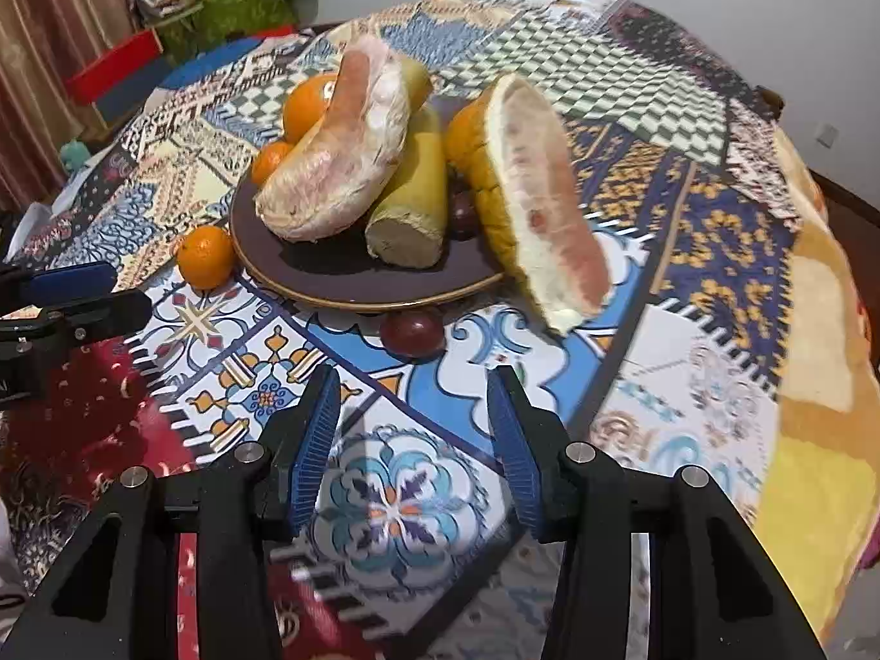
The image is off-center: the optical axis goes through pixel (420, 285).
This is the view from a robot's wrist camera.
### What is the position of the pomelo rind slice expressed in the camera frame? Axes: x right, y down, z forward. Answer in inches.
(1.9, -1.2, 5.7)

